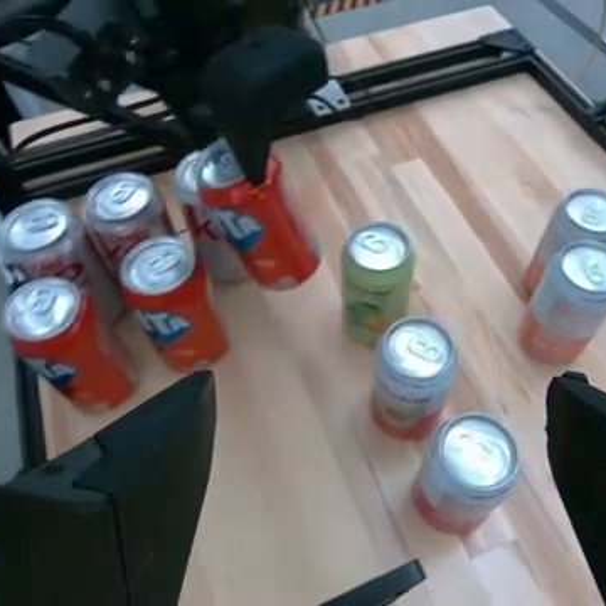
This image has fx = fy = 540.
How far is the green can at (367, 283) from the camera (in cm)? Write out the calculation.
Physical size ~ 6.2 cm
Endpoints: (342, 283), (411, 283)
Size in pixels = 411 - 342 = 69 px
Distance from the camera = focal length * physical size / size in pixels = 540 * 6.2 / 69 = 48.5 cm
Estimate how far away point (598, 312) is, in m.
0.462
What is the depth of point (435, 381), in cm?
40.9
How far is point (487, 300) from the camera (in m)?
0.587
